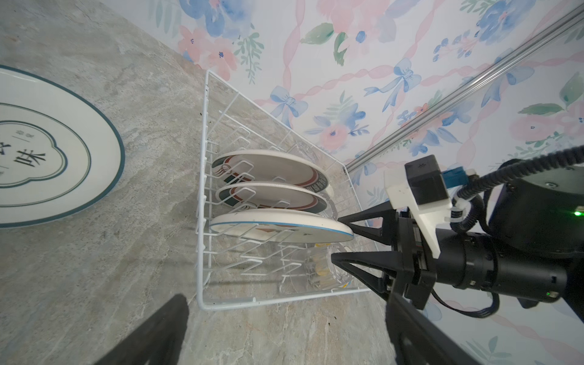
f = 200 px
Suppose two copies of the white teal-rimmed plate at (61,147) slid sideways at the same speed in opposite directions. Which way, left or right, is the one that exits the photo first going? left
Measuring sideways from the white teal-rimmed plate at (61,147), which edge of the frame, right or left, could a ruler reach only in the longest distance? right
